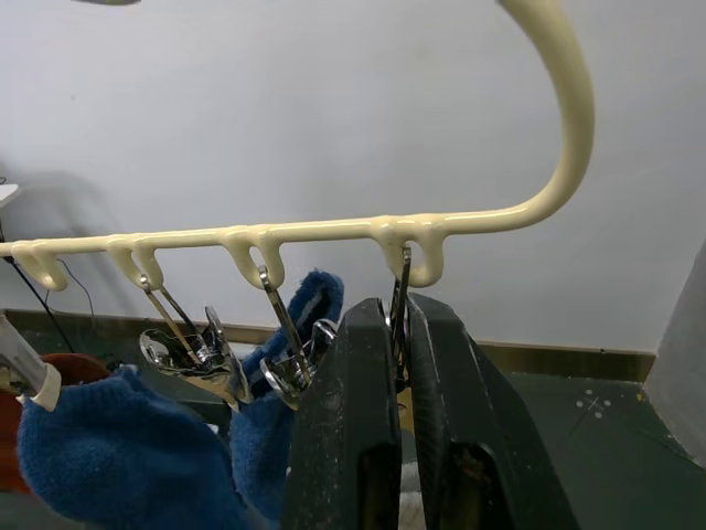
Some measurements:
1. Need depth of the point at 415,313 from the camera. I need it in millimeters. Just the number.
90
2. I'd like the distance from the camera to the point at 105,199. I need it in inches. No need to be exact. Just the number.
39
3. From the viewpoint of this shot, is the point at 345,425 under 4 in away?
yes
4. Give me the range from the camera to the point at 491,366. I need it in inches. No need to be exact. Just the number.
3
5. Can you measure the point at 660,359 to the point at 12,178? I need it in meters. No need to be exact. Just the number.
1.53
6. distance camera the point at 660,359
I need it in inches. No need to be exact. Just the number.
36
